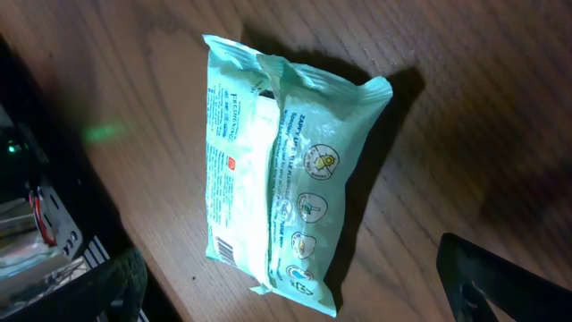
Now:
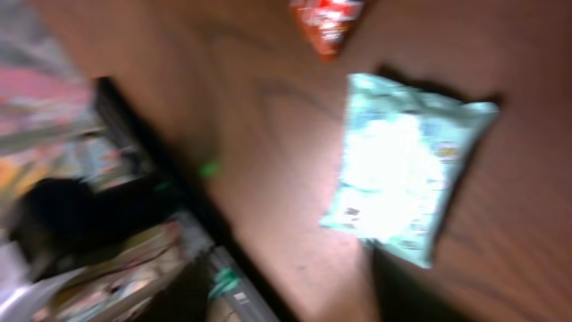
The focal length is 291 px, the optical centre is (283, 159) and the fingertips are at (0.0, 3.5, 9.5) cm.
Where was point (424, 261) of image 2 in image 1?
[326, 306]
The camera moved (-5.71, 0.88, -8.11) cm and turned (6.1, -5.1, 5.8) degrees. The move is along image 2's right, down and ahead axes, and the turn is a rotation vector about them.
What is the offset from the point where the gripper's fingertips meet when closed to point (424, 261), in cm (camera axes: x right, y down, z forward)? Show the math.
In image 1: (326, 306)
Lens distortion: small
With the camera's turn undone = (326, 306) rotated by (-6.1, 5.1, -5.8) degrees = (374, 344)
Shift in y = 344 - 261 = 83 px
Pixels from centre = 344 - 159 = 185 px
Depth = (focal length * move down - pixels from centre * move ahead) / shift = (291 * 0.88 - 185 * (-8.11)) / 83 = (256.08 - (-1500.35)) / 83 = 1756.43 / 83 = 21.2 cm
Right of the camera = (x - centre x) * depth / focal length = (424 - 283) * 21.2 / 291 = 10.3 cm
Down from the camera = (y - centre y) * depth / focal length = (261 - 159) * 21.2 / 291 = 7.4 cm
Offset = (right, down, depth) - fingertips = (10.3, 7.4, 21.2) - (0.0, 3.5, 9.5) = (10.3, 3.9, 11.7) cm
Between the fingers? no
